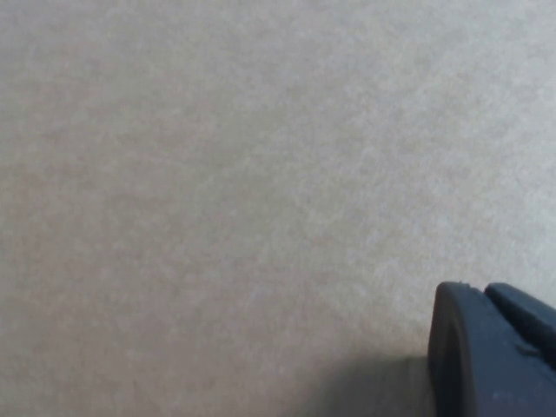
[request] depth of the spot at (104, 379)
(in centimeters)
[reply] 9.7 centimeters
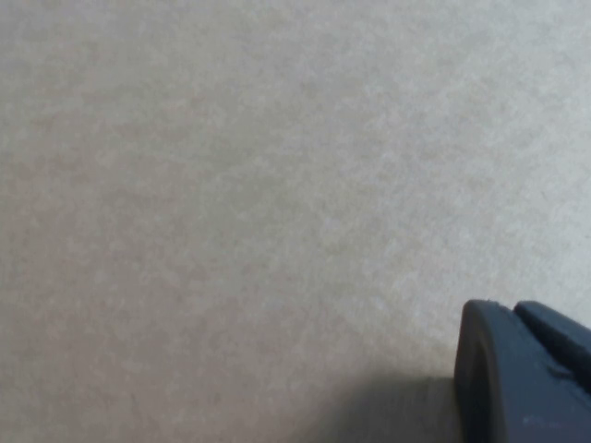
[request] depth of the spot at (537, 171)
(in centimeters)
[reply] 13.7 centimeters
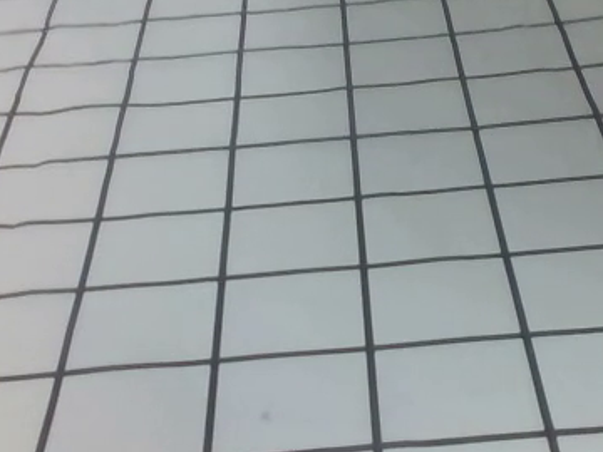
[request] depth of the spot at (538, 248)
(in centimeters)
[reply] 34.5 centimeters
